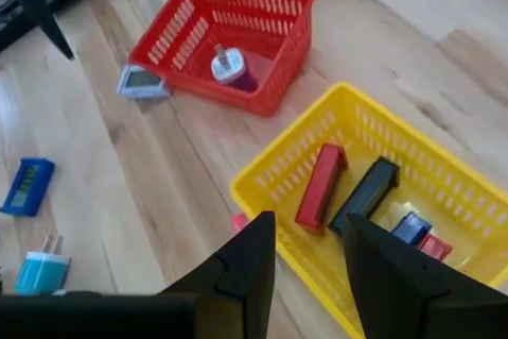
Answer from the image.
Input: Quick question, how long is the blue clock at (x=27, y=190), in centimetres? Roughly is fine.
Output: I'd put the blue clock at (x=27, y=190) at 6 cm.
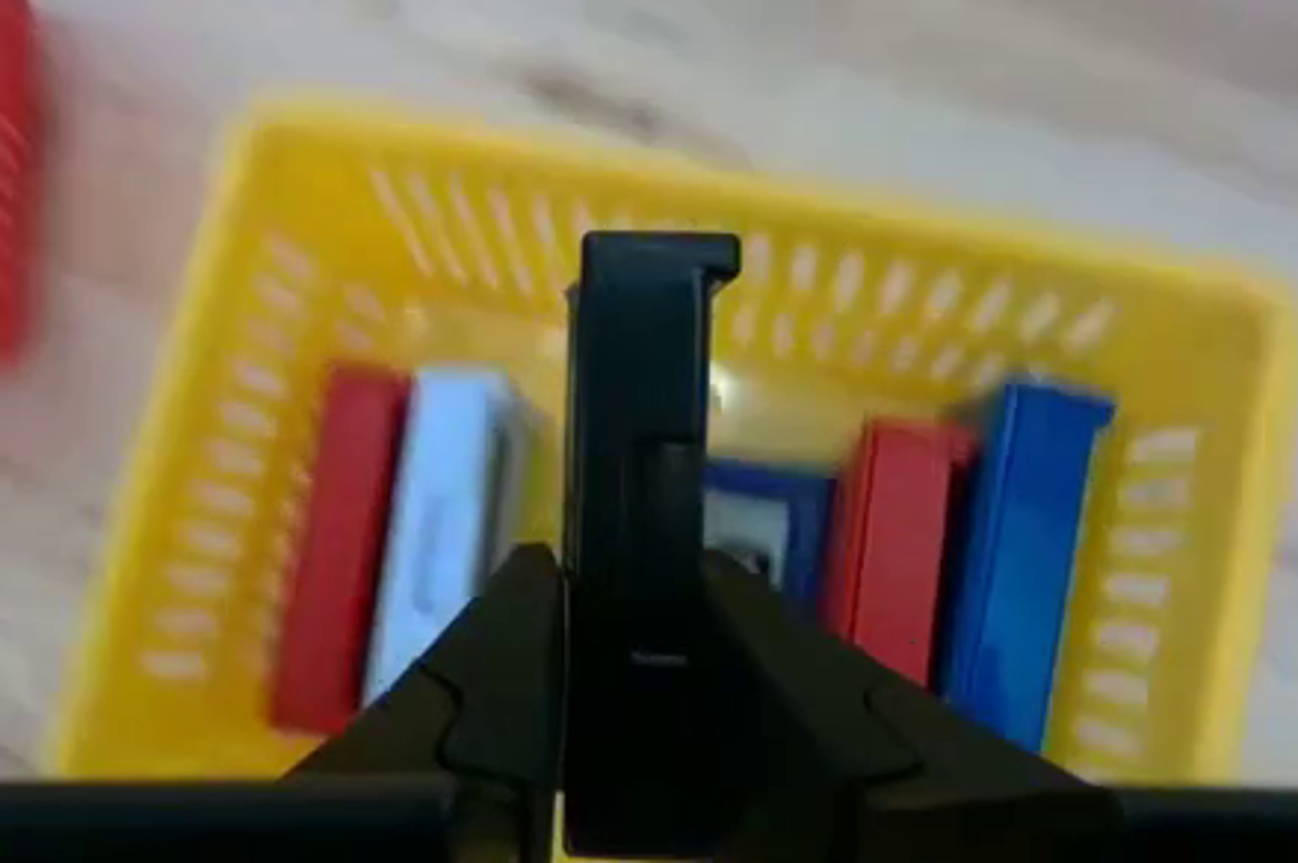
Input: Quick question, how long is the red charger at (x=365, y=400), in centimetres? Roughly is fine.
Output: I'd put the red charger at (x=365, y=400) at 6 cm.
